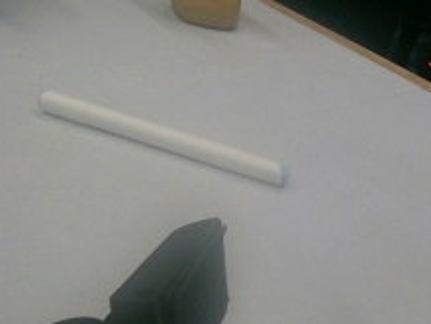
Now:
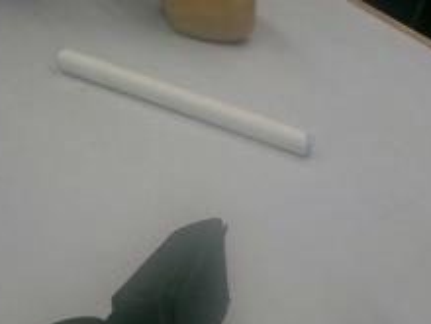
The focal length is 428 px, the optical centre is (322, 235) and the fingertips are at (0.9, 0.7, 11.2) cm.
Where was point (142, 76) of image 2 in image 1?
[121, 115]
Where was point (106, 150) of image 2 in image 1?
[88, 185]
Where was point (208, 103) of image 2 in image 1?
[185, 139]
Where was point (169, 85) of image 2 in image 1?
[148, 123]
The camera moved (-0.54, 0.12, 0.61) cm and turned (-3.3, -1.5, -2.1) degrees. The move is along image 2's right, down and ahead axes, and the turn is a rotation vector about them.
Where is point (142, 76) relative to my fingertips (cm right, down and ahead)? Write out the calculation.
In image 1: (121, 115)
Lens distortion: small
Without the rotation = (121, 115) rotated by (3.3, 1.5, 2.1) degrees = (136, 82)
Disparity in x = 136 - 142 = -6 px, too small to triangulate
Depth ≈ 23.1 cm
Right of the camera = (x - centre x) · depth / focal length = (142 - 322) · 23.1 / 428 = -9.7 cm
Down from the camera = (y - centre y) · depth / focal length = (76 - 235) · 23.1 / 428 = -8.6 cm
From the fingertips = (right, down, depth) - fingertips = (-9.7, -8.6, 23.1) - (0.9, 0.7, 11.2) = (-10.6, -9.3, 11.9) cm
Between the fingers? no
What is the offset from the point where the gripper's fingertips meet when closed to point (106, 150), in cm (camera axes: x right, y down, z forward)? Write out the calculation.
In image 1: (88, 185)
Lens distortion: small
Without the rotation = (88, 185) rotated by (3.3, 1.5, 2.1) degrees = (103, 152)
Disparity in x = 103 - 106 = -3 px, too small to triangulate
Depth ≈ 19.6 cm
Right of the camera = (x - centre x) · depth / focal length = (106 - 322) · 19.6 / 428 = -9.9 cm
Down from the camera = (y - centre y) · depth / focal length = (150 - 235) · 19.6 / 428 = -3.9 cm
From the fingertips = (right, down, depth) - fingertips = (-9.9, -3.9, 19.6) - (0.9, 0.7, 11.2) = (-10.8, -4.6, 8.4) cm
Between the fingers? no
